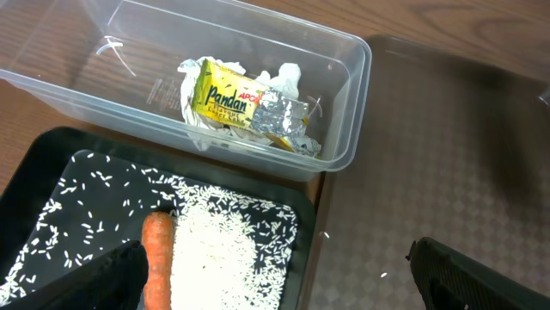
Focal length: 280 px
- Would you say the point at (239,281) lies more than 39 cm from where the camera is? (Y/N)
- N
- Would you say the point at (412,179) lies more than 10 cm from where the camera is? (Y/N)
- Y
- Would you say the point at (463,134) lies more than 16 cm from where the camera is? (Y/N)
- Y
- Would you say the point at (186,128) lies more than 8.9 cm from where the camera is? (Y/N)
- Y
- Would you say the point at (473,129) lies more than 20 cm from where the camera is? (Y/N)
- Y
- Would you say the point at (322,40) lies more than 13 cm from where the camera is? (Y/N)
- Y
